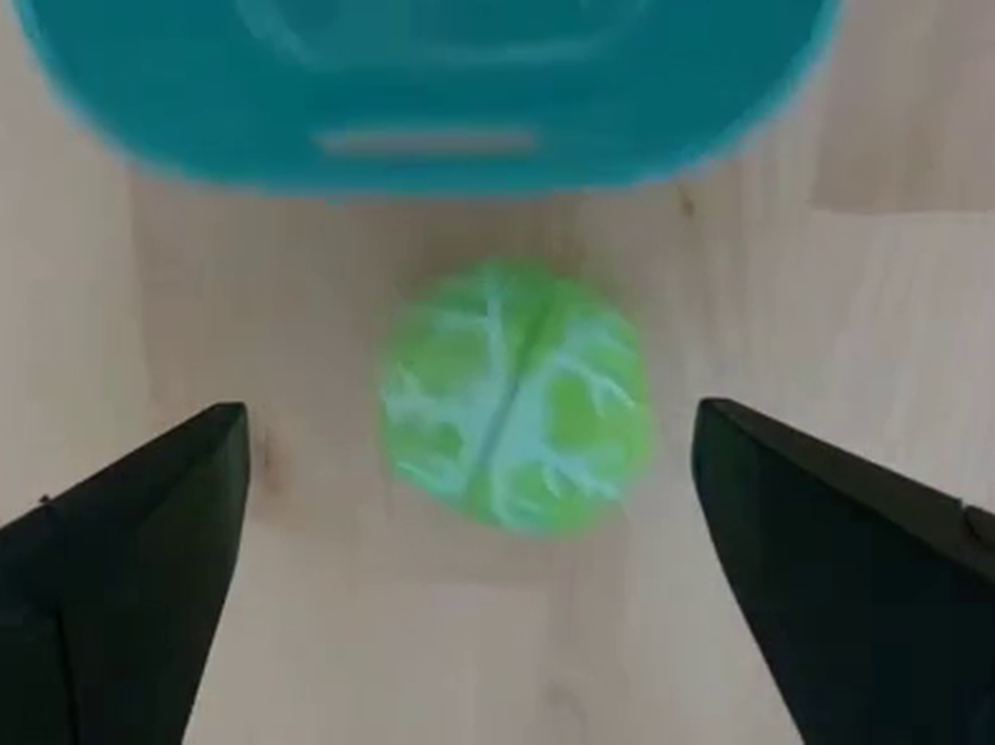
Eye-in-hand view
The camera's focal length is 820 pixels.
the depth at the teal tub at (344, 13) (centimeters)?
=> About 15.5cm
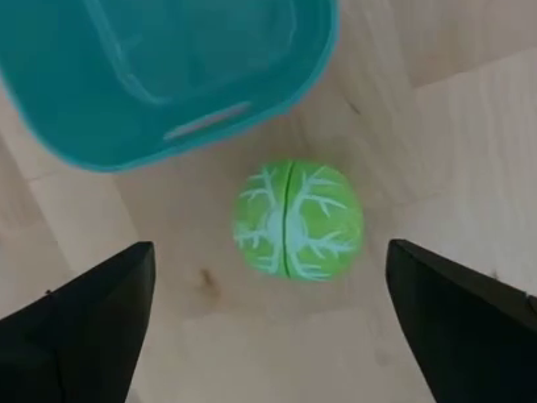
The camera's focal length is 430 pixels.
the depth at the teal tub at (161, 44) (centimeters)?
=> About 17.8cm
